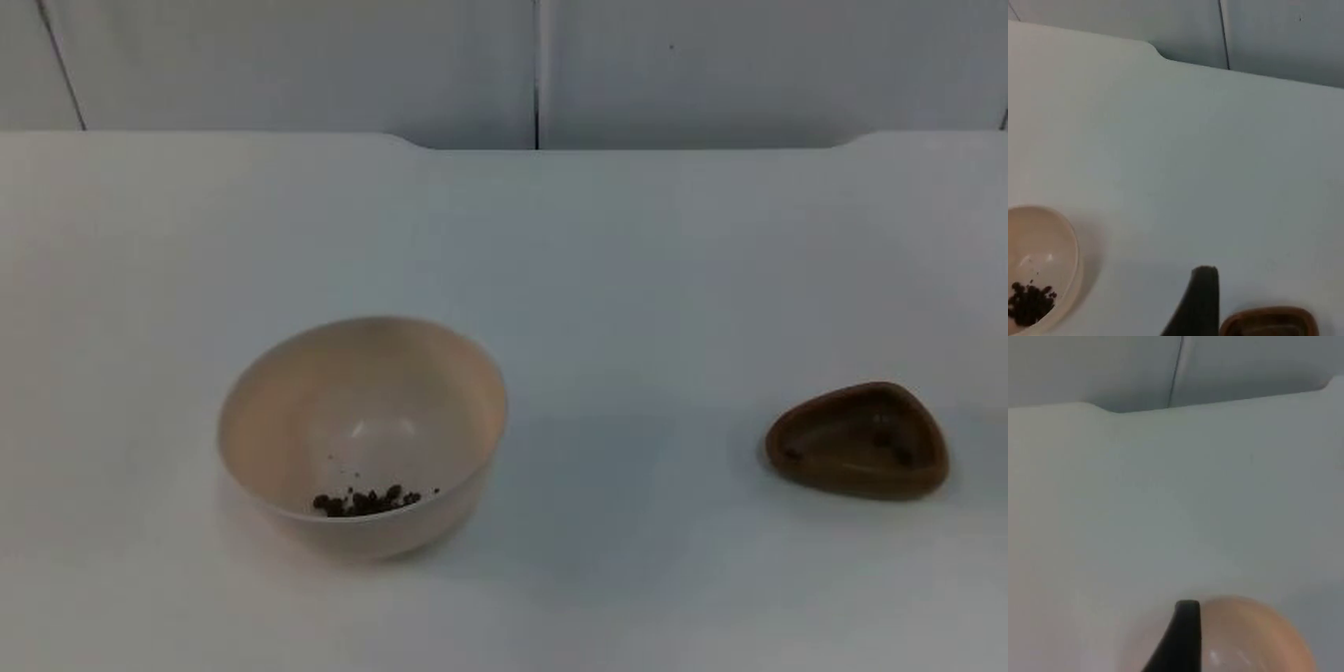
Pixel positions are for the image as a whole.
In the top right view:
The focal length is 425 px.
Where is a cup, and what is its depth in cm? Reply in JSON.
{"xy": [1269, 323], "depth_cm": 43.2}
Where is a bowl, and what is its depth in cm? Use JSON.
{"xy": [1024, 268], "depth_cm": 52.1}
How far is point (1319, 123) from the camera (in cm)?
56.1
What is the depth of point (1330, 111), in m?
0.57
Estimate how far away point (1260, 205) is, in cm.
51.4
